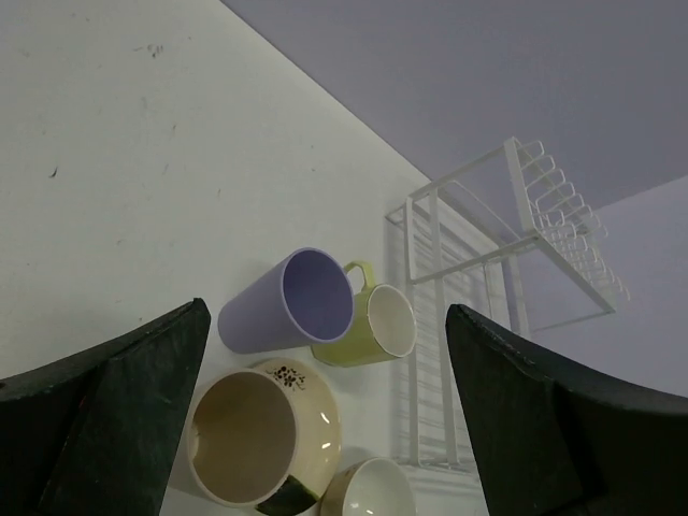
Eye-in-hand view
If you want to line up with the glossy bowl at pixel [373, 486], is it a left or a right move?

right

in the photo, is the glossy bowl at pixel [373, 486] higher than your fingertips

no

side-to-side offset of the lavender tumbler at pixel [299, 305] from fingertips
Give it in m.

0.041 left

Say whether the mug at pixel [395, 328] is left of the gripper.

no

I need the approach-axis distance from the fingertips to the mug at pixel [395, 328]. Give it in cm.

17.3

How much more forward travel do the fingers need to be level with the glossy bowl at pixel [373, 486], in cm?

2.6

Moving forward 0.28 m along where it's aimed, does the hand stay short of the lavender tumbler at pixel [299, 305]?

no

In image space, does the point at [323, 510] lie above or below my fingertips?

below

